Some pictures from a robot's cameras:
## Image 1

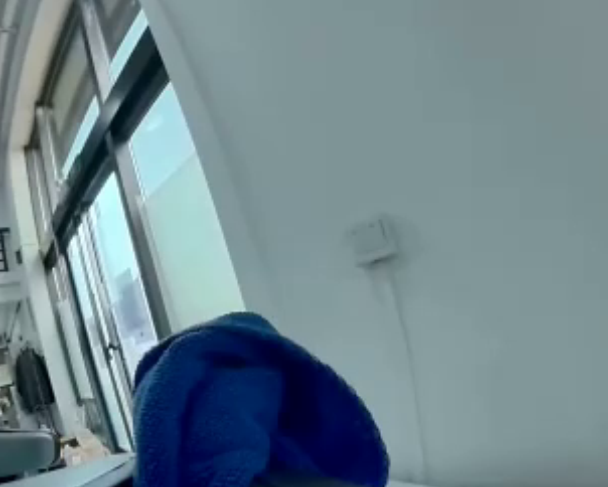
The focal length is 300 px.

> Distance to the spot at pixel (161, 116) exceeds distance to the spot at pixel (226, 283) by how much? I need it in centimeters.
22.7 cm
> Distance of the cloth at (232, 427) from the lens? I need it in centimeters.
7.4 cm
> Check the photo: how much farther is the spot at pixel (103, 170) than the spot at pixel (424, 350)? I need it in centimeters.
127.7 cm
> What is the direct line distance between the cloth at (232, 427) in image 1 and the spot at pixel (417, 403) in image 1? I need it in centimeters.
64.4 cm
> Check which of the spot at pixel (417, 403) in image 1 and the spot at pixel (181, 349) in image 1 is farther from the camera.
The spot at pixel (417, 403) in image 1
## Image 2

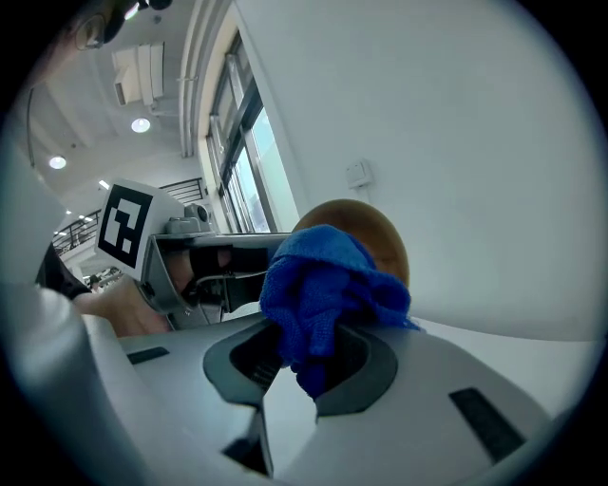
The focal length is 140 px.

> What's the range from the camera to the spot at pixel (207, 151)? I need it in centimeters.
329.4 cm
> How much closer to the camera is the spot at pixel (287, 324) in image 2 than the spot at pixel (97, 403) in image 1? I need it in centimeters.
219.5 cm
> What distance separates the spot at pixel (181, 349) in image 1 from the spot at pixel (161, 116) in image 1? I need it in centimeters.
183.1 cm
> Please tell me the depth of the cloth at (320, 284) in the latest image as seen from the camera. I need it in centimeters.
8.2 cm
